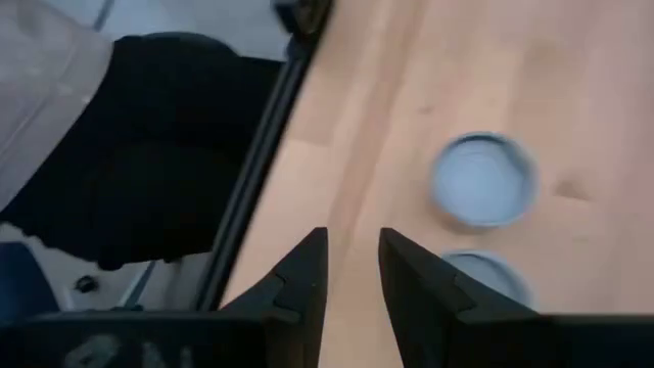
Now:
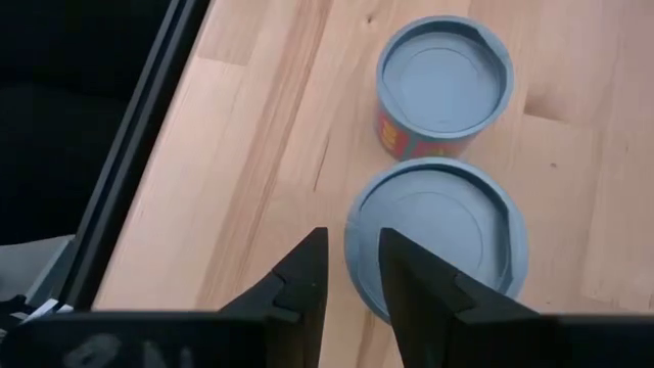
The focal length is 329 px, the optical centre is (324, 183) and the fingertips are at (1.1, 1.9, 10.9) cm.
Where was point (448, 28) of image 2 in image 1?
[485, 138]
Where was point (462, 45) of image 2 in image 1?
[496, 151]
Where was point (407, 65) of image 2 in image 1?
[453, 166]
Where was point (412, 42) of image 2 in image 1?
[457, 148]
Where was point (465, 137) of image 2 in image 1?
[498, 226]
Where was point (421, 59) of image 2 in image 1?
[464, 162]
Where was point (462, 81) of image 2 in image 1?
[496, 180]
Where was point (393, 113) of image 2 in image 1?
[444, 203]
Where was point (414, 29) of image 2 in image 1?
[459, 140]
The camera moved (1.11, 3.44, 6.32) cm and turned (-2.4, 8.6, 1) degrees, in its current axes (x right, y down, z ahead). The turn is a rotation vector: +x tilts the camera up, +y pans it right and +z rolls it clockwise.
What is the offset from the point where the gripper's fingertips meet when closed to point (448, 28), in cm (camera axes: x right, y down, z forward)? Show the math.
In image 1: (485, 138)
Lens distortion: small
Corrected for the turn = (485, 138) rotated by (2.4, -8.6, -1) degrees = (428, 125)
Disparity in y = 125 - 28 = 97 px
Pixels from centre = 125 - 183 = -58 px
Depth = (focal length * move down - pixels from centre * move ahead) / disparity = (329 * 3.44 - (-58) * 6.32) / 97 = (1131.76 - (-366.56)) / 97 = 1498.32 / 97 = 15.4 cm
Right of the camera = (x - centre x) * depth / focal length = (448 - 324) * 15.4 / 329 = 5.8 cm
Down from the camera = (y - centre y) * depth / focal length = (28 - 183) * 15.4 / 329 = -7.3 cm
From the fingertips = (right, down, depth) - fingertips = (5.8, -7.3, 15.4) - (1.1, 1.9, 10.9) = (4.7, -9.2, 4.5) cm
Between the fingers? no
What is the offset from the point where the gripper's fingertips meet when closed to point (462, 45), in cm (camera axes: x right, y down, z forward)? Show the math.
In image 1: (496, 151)
Lens distortion: small
Corrected for the turn = (496, 151) rotated by (2.4, -8.6, -1) degrees = (437, 137)
Disparity in y = 137 - 45 = 92 px
Pixels from centre = 137 - 183 = -46 px
Depth = (focal length * move down - pixels from centre * move ahead) / disparity = (329 * 3.44 - (-46) * 6.32) / 92 = (1131.76 - (-290.72)) / 92 = 1422.48 / 92 = 15.5 cm
Right of the camera = (x - centre x) * depth / focal length = (462 - 324) * 15.5 / 329 = 6.5 cm
Down from the camera = (y - centre y) * depth / focal length = (45 - 183) * 15.5 / 329 = -6.5 cm
From the fingertips = (right, down, depth) - fingertips = (6.5, -6.5, 15.5) - (1.1, 1.9, 10.9) = (5.4, -8.4, 4.6) cm
Between the fingers? no
